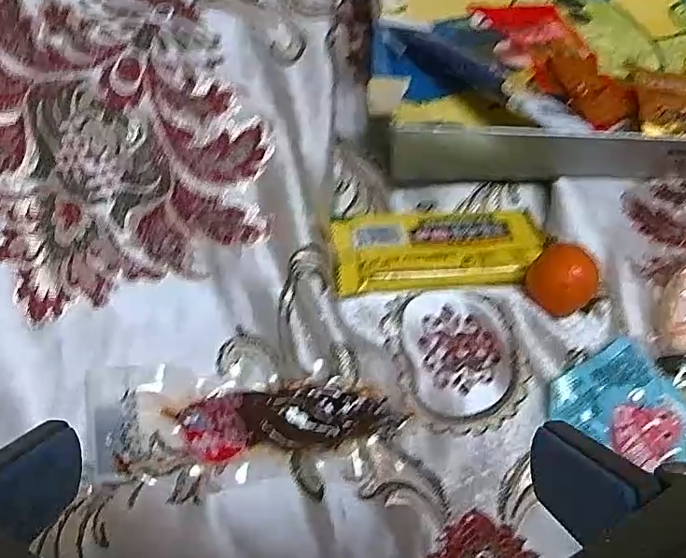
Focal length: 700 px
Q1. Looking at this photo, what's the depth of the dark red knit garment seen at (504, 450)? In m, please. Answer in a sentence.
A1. I don't see the dark red knit garment anywhere in the frame.

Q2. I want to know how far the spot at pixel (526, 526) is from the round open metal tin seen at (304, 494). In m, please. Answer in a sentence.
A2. I can't answer that: there isn't a round open metal tin in the photo.

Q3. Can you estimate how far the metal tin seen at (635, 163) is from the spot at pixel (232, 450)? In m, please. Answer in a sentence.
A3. The distance separating the spot at pixel (232, 450) and the metal tin seen at (635, 163) is roughly 0.26m.

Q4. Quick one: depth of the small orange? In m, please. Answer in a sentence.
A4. From the viewpoint of this photo, the small orange is 0.30m away.

